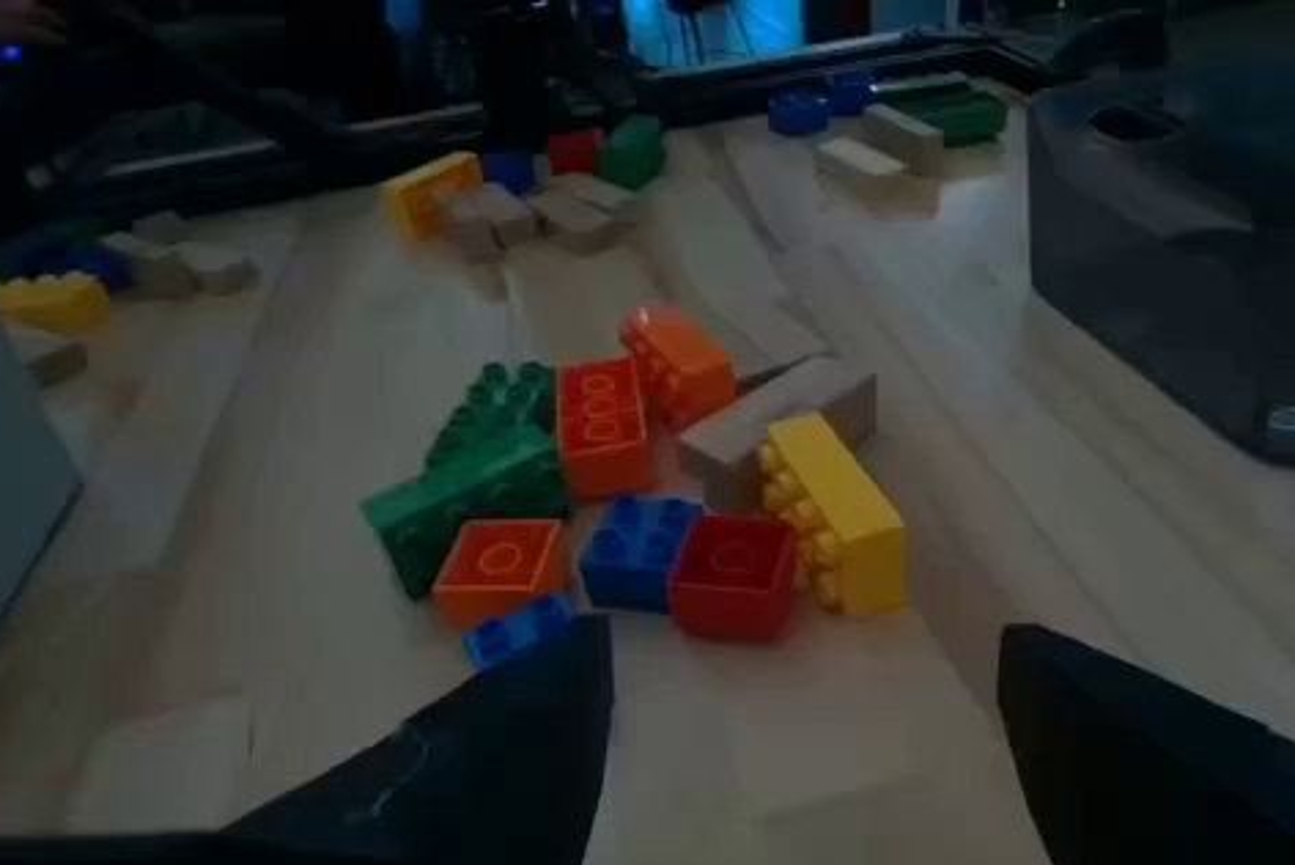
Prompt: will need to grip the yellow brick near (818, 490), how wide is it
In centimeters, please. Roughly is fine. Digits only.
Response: 3

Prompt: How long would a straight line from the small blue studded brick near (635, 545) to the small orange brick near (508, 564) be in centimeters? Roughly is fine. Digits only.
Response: 4

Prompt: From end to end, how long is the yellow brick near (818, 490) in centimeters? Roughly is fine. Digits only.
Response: 7

